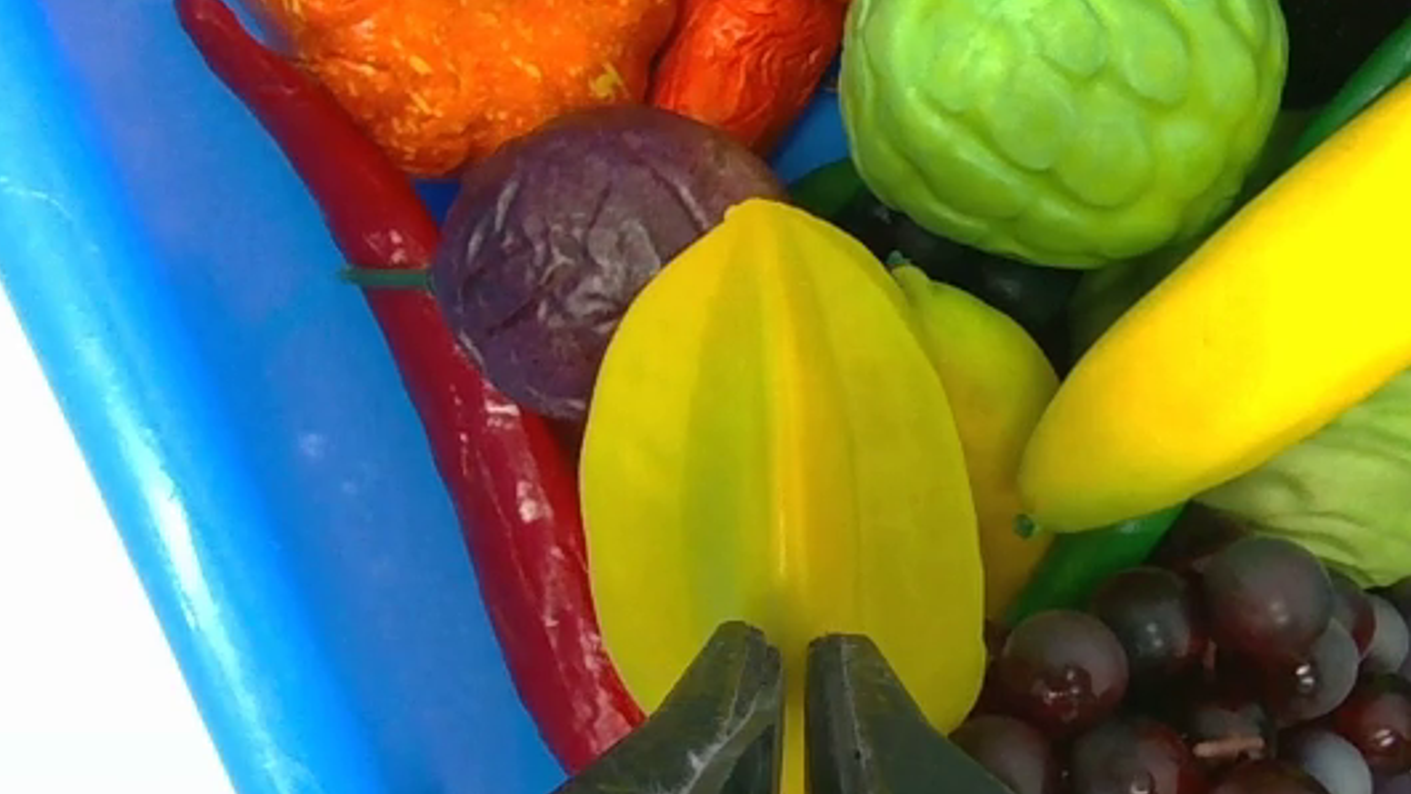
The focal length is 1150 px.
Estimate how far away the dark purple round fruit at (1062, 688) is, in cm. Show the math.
Real size ~ 1.9 cm
Edges: (1062, 611), (1062, 734)
Apparent size = 734 - 611 = 123 px
Depth = focal length * real size / apparent size = 1150 * 1.9 / 123 = 17.8 cm
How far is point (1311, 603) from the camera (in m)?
0.19
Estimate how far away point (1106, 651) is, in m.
0.18
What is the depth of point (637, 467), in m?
0.15
